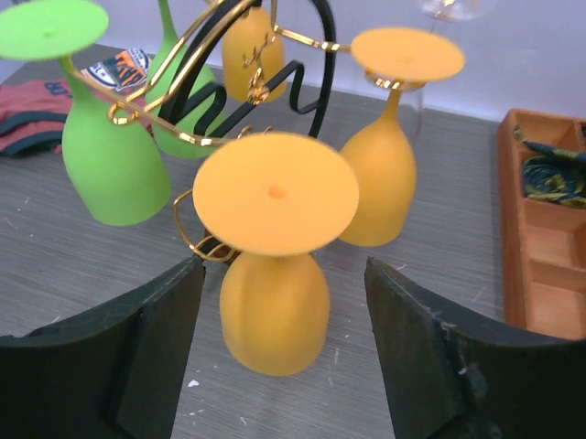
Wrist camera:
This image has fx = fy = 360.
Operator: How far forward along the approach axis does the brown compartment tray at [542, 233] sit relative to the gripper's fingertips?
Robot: 7.9 in
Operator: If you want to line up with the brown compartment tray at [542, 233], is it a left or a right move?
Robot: right
